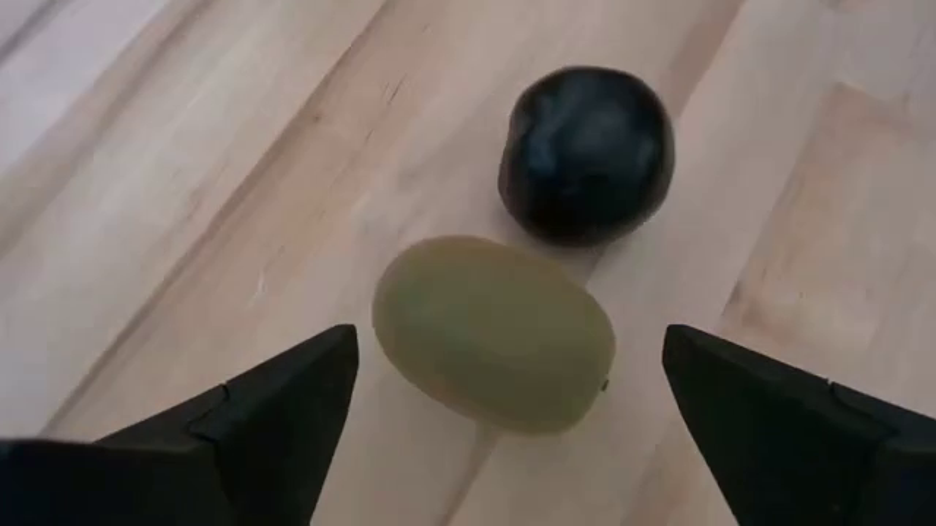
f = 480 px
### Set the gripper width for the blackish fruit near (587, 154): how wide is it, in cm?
Around 5.3 cm, I'd say.

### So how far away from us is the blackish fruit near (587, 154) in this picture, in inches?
The depth is 5.4 in.

